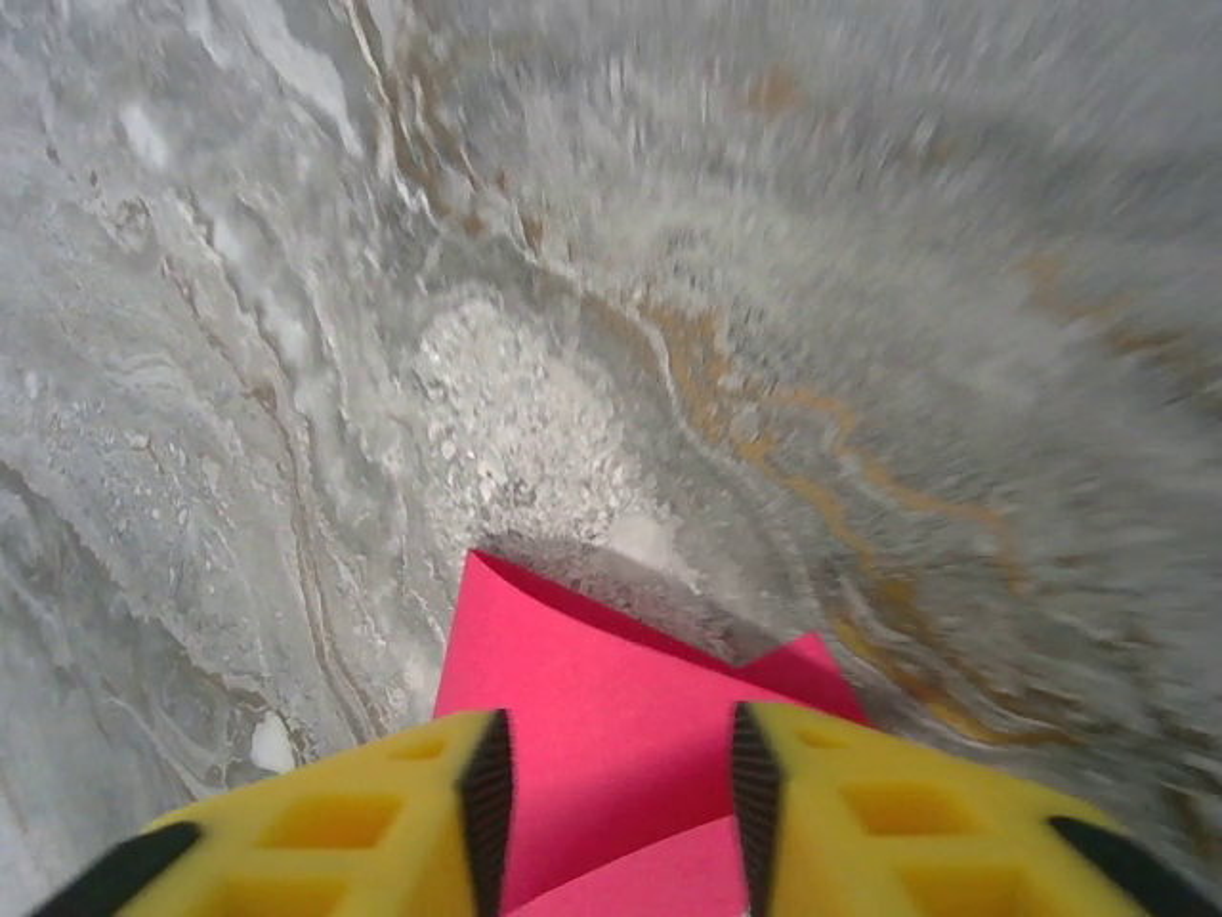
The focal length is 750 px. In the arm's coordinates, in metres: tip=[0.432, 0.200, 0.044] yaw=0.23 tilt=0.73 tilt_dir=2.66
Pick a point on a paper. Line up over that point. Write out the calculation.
Paper: pixel (621, 711)
Going straight down, the gripper lands at: (709, 692)
Gap right in the image ≈ -0.015 m
Gap up in the image ≈ -0.005 m
Image right, in the arm's axes = (cos(yaw), sin(yaw)) = (cos(0.23), sin(0.23)) = (0.974, 0.228)
Image up, in the arm's axes = (-sin(yaw), cos(yaw)) = (-0.228, 0.974)
Move = gap right * image right + gap up * image up = -0.015 * (0.974, 0.228) + (-0.005) * (-0.228, 0.974) = (-0.013, -0.008) m
Target = tip + move = (0.432, 0.200) + (-0.013, -0.008) = (0.419, 0.192) m
Length of the move = sqrt((-0.013)^2 + (-0.008)^2) = 0.015 m
Lined up before moving (within 0.02 m)? 0.015 < 0.02, so yes
